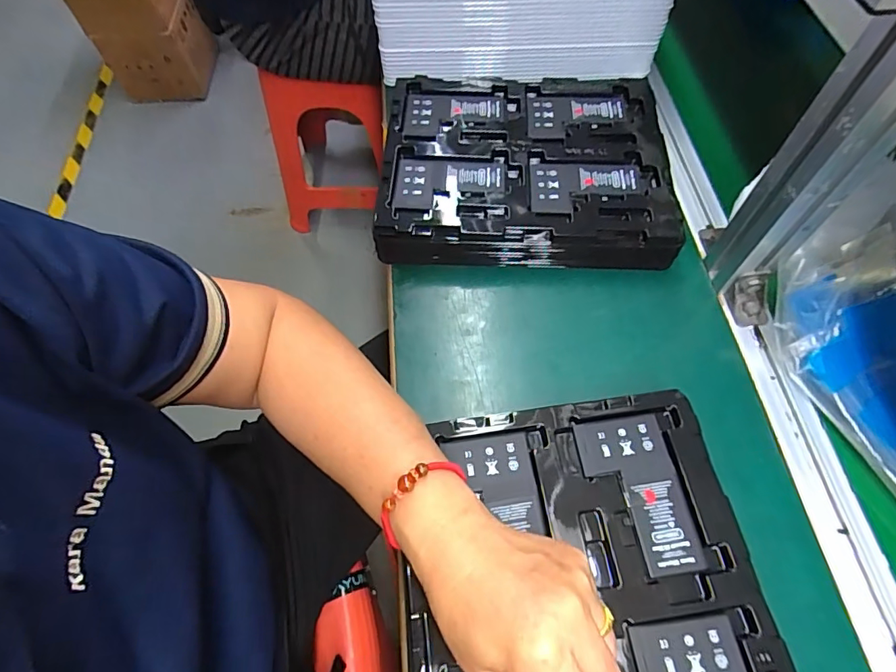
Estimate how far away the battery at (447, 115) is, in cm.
51.8
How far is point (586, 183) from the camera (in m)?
0.464
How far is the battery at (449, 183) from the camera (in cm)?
47.2
